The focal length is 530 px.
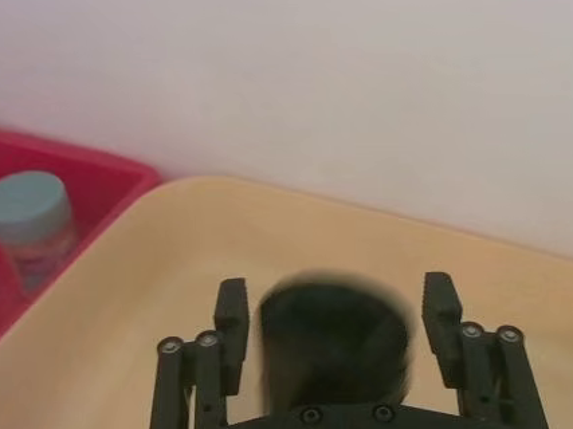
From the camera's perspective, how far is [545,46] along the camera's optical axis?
9.37 inches

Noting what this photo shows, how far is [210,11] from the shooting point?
30.5cm

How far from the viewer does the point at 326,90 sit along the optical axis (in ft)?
1.000

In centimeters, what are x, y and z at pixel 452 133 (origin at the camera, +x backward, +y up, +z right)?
(-28.7, 4.5, 9.3)

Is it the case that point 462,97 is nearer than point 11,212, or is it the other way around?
point 462,97

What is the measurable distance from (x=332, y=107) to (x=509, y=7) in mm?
112

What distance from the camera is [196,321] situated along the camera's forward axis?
362mm

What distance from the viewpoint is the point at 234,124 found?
1.149ft

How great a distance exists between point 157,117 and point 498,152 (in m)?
0.229

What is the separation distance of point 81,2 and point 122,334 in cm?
21.6

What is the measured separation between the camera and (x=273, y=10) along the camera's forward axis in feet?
0.943

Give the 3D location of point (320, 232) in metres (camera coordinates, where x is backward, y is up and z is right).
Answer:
(-0.356, -0.012, 0.023)

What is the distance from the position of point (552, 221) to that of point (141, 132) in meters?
0.281

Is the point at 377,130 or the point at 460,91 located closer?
the point at 460,91

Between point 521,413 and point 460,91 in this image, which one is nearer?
point 521,413

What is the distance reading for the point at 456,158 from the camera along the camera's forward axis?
296 millimetres

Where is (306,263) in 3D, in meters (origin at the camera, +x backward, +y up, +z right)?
(-0.374, -0.034, 0.015)

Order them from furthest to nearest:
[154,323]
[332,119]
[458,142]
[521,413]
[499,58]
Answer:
1. [154,323]
2. [332,119]
3. [458,142]
4. [499,58]
5. [521,413]

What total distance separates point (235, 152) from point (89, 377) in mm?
167

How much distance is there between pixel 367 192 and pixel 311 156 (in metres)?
0.042

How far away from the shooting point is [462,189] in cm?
30.8

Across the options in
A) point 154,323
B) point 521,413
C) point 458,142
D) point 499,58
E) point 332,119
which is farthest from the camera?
point 154,323

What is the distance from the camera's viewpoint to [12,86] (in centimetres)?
40.4
